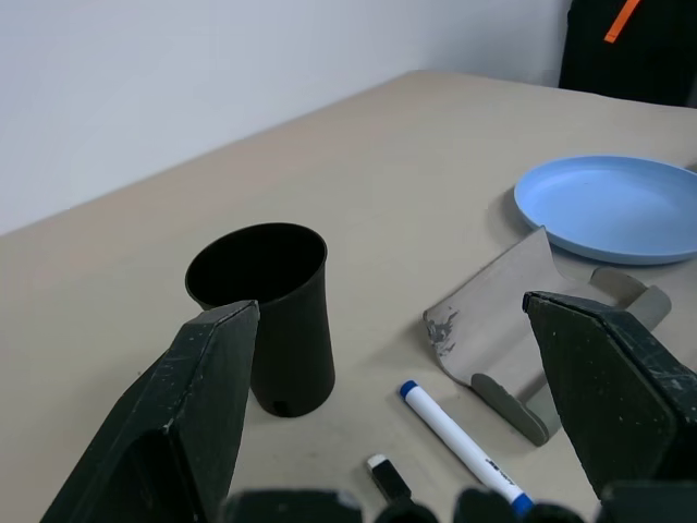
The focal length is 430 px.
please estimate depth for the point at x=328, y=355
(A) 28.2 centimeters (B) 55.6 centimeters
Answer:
A
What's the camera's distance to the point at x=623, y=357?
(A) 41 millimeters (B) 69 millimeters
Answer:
B
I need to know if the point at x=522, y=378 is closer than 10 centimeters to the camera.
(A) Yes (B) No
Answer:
B
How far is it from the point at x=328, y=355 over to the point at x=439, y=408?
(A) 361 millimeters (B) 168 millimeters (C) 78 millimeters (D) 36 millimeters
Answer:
C
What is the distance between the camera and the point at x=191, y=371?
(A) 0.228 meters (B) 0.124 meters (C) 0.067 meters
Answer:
C
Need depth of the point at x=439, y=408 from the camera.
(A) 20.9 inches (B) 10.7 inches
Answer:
B
